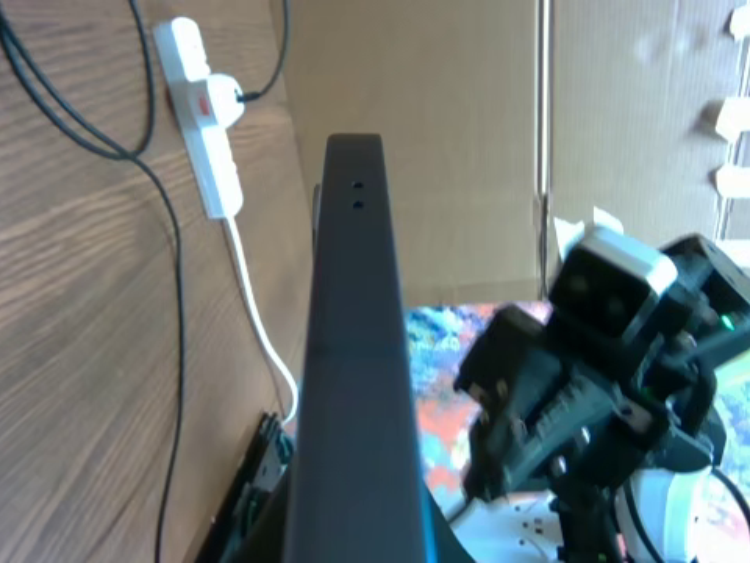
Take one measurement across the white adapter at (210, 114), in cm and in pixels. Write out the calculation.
Real size ≈ 6.8 cm
Opposite edges: (180, 124), (243, 105)
Size in pixels = sqrt((243 - 180)^2 + (124 - 105)^2) = 66 px
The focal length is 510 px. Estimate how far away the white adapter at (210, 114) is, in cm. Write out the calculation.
Depth = focal length * real size / size in pixels = 510 * 6.8 / 66 = 52.5 cm
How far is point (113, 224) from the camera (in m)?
0.42
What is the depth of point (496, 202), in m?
0.94
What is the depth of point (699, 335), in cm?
28.6
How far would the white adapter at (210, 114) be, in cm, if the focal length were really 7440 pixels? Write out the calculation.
Depth = focal length * real size / size in pixels = 7440 * 6.8 / 66 = 766.5 cm
